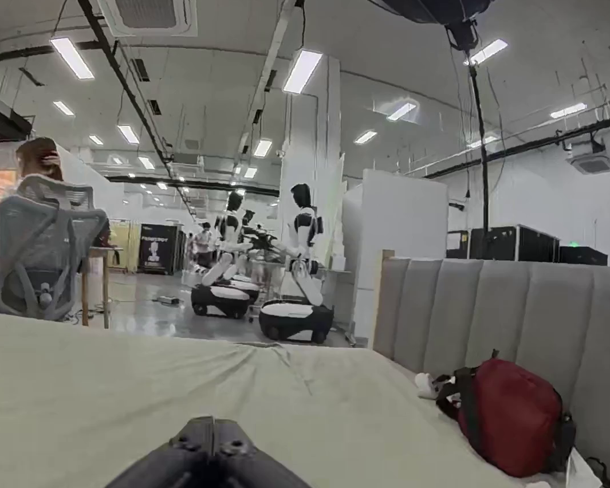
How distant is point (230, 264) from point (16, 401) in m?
3.583

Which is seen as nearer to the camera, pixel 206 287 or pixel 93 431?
pixel 93 431

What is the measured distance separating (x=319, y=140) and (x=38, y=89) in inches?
255.44

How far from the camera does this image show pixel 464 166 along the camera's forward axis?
765.6 cm

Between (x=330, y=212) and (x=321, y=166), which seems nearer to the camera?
(x=330, y=212)

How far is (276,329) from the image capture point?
9.844 feet

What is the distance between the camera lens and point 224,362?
32.75 inches

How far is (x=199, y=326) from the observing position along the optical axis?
3179 mm

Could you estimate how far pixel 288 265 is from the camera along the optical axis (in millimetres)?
3264

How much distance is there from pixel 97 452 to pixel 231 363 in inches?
20.43

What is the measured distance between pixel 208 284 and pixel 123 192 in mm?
5094

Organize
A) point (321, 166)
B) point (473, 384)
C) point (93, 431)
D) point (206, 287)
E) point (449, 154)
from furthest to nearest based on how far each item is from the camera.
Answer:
point (449, 154), point (321, 166), point (206, 287), point (473, 384), point (93, 431)

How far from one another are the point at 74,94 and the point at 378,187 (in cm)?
689.9

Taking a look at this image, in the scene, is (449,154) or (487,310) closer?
(487,310)

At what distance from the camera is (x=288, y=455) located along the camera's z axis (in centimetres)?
43.7

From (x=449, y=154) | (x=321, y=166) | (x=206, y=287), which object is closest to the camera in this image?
(x=206, y=287)

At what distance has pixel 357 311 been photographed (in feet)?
10.699

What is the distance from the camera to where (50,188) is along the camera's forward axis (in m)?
1.060

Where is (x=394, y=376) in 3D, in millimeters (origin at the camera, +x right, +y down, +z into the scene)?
(276, 372, 894)

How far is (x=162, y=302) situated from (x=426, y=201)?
3.573 m

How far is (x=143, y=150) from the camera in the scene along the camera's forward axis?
24.635 feet

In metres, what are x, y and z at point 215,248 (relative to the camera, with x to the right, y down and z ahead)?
(-1.095, 0.046, 3.892)

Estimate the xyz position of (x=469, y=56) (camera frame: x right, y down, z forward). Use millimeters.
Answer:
(847, -897, 1337)
